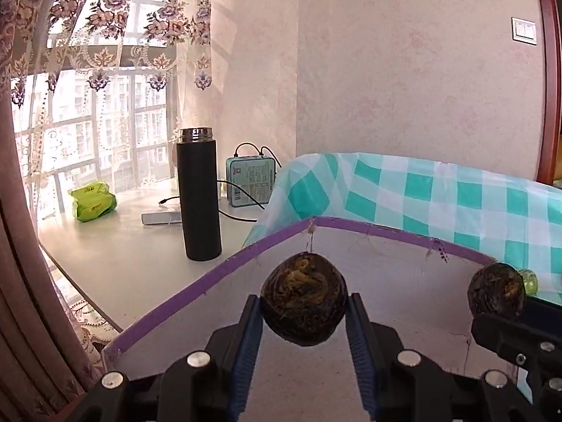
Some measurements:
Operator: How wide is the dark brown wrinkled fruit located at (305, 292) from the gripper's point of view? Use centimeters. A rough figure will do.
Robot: About 3 cm.
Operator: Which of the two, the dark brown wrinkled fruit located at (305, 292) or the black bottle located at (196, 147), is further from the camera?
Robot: The black bottle.
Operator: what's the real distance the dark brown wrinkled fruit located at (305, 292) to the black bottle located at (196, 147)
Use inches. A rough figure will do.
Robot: About 15 in.
